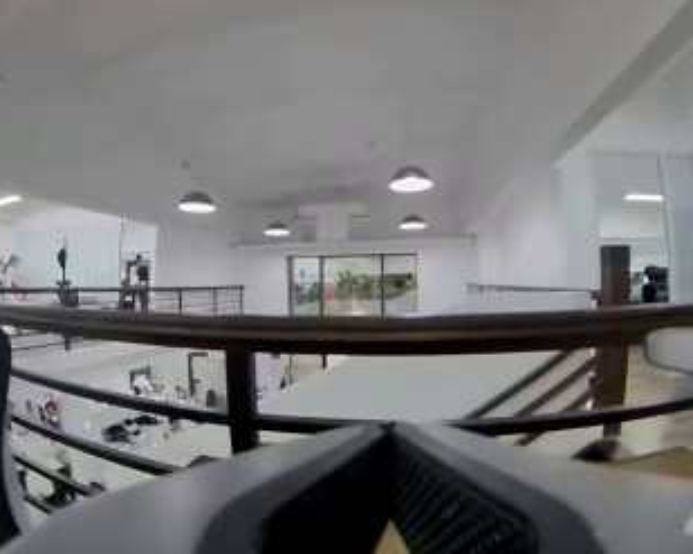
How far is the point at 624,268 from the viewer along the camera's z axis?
1690 millimetres

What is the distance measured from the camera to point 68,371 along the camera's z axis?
11.683 ft

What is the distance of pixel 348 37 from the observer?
108.70 inches

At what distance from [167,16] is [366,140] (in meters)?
2.911

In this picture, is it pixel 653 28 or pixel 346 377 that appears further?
pixel 346 377

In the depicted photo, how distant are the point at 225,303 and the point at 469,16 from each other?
5.534 meters

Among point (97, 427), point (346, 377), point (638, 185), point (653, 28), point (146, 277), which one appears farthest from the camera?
point (146, 277)

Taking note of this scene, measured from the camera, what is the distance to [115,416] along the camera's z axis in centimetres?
400.8

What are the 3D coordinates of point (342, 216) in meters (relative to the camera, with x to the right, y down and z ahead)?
(-0.086, -1.081, 5.932)

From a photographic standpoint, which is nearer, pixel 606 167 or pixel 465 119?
pixel 606 167

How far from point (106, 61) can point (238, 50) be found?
138.2 centimetres

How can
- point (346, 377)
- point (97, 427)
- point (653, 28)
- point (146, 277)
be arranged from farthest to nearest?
point (146, 277)
point (97, 427)
point (346, 377)
point (653, 28)

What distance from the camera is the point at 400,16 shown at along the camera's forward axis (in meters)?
2.509

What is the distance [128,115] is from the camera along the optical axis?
3.589 metres

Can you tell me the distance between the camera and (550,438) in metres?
1.744

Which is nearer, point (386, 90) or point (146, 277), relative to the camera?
point (386, 90)

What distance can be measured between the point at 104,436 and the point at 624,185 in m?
7.024

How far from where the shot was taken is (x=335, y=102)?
12.158ft

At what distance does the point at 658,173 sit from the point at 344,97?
3.628 meters

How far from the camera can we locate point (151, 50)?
8.747ft

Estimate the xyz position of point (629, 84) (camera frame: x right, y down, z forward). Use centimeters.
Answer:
(161.3, -111.6, 138.8)

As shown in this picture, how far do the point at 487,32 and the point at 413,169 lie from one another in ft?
5.376

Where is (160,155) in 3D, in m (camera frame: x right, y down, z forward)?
(-2.732, -1.739, 4.453)
